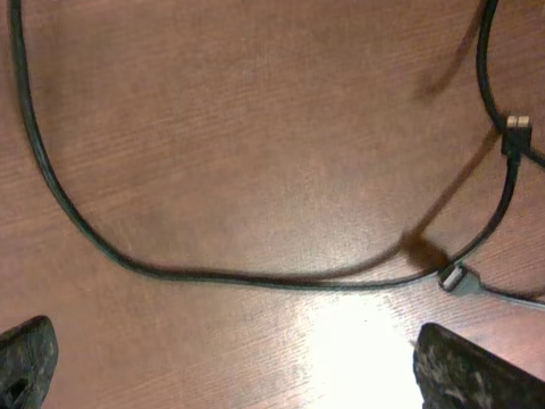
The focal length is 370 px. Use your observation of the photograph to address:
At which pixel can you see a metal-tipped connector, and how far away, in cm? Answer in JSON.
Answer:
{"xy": [518, 123], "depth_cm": 26.2}

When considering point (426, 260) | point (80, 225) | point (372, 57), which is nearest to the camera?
point (80, 225)

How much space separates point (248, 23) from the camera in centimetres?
20.0

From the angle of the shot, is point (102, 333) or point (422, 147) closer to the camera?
point (102, 333)

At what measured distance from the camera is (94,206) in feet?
0.619

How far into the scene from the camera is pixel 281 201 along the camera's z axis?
221 millimetres

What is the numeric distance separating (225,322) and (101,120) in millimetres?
134

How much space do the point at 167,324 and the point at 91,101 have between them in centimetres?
13.0

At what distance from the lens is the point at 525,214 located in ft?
0.916

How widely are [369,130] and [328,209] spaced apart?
0.055 m

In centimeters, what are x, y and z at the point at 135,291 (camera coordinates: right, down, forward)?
(-7.7, 4.9, 20.2)

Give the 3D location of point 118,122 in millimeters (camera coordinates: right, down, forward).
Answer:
(-81, -43, 187)

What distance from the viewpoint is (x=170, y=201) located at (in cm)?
20.1

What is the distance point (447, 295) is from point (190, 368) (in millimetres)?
183

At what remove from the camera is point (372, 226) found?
242 millimetres

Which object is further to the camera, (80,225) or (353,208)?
(353,208)

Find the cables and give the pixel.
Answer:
(218, 276)

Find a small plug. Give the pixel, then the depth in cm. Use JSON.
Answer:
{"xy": [455, 276], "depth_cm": 26.2}

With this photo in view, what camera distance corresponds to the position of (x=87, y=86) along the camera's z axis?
180 mm

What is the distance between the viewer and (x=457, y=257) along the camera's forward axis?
0.265 meters
